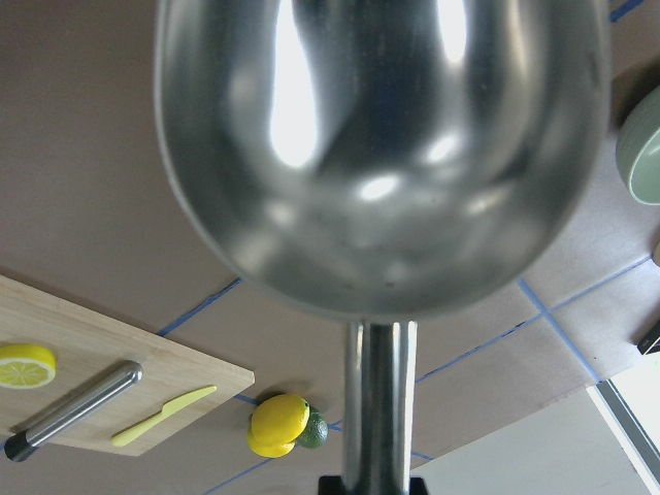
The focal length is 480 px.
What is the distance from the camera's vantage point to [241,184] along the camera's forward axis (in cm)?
13.4

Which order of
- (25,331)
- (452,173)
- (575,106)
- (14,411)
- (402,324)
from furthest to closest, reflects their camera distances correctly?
(14,411)
(25,331)
(575,106)
(452,173)
(402,324)

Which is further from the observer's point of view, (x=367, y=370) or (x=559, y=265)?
(x=559, y=265)

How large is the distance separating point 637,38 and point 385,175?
1.191 ft

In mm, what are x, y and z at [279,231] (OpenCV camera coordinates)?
(-14, -4, 129)

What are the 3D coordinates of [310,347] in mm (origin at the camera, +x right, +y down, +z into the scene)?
(-26, 131, 616)

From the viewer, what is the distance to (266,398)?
27.02 inches

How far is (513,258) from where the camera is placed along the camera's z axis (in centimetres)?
14.1

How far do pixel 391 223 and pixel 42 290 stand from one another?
0.415m

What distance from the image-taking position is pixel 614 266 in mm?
642

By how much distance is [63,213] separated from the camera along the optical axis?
0.383 metres

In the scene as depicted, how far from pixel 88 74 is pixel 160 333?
300 mm

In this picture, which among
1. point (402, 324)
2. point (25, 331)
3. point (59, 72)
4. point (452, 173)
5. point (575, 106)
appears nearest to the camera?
point (402, 324)

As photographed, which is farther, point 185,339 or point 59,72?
point 185,339

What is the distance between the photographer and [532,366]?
0.827m

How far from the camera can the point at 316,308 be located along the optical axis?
0.120m

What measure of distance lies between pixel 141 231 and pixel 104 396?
0.726 feet

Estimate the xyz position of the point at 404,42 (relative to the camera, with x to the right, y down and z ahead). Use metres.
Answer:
(0.024, -0.066, 0.156)

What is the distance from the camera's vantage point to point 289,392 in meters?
0.691

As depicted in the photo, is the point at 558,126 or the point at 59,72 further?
the point at 59,72

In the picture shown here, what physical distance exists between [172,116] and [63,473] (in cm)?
77.5

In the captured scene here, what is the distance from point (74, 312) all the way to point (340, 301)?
417mm

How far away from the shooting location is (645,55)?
0.399m
